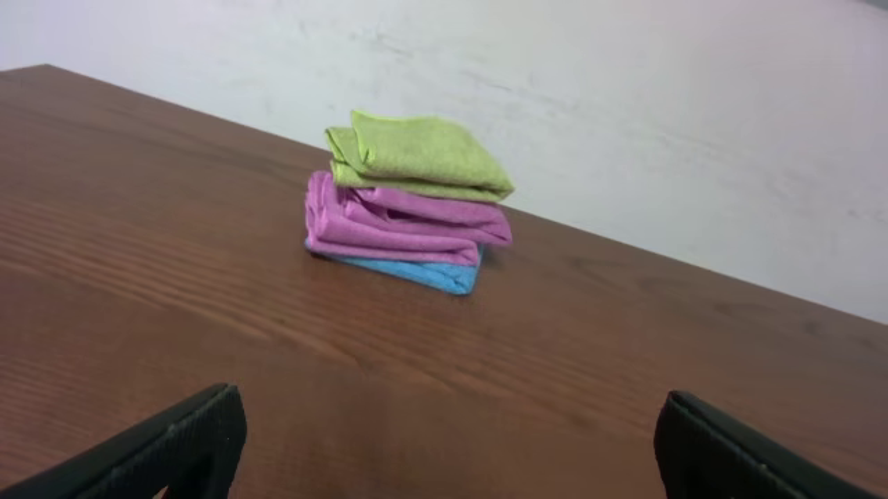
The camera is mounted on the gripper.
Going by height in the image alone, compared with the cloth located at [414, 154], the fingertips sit lower.
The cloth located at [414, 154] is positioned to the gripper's left.
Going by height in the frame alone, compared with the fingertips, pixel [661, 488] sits lower.
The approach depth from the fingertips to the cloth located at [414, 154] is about 31.2cm.
